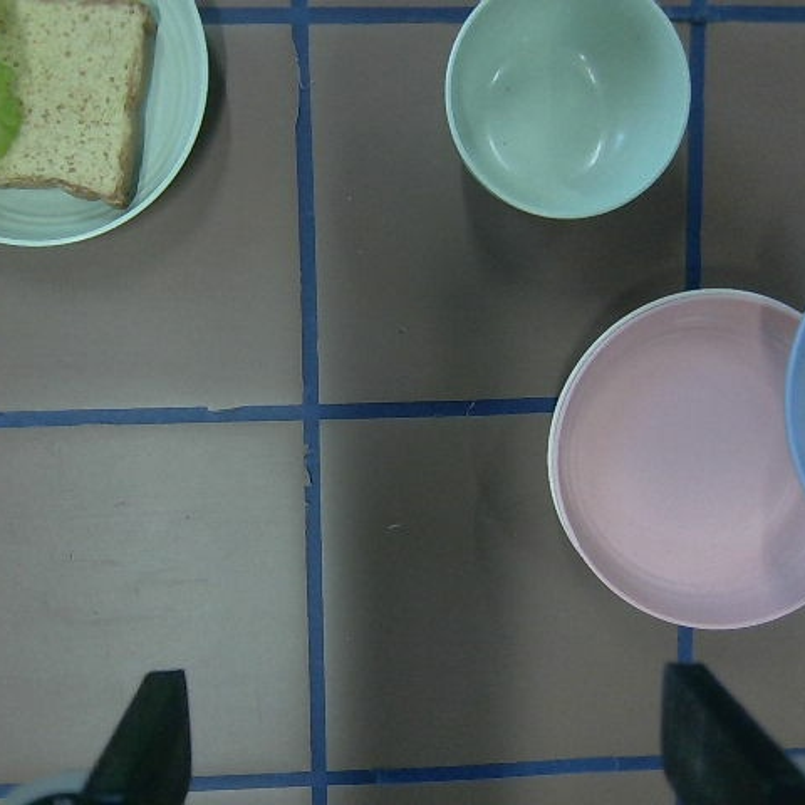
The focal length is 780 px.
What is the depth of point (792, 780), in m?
0.11
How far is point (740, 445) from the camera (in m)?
0.49
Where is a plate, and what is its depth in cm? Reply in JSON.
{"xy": [681, 502], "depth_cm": 49.6}
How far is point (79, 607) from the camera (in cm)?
49.1
